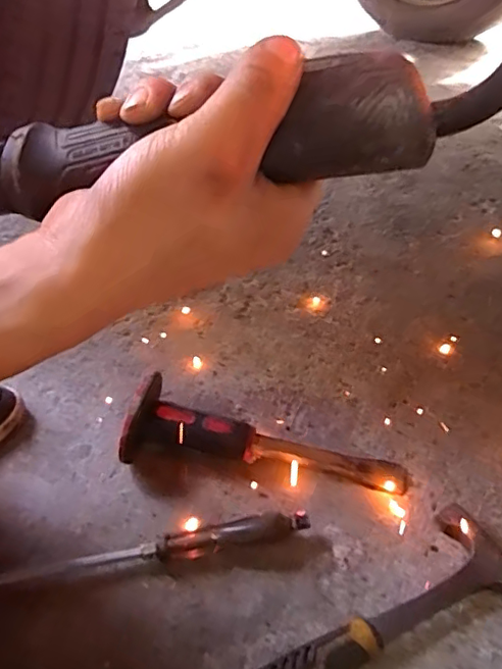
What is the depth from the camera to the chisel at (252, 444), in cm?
50.9
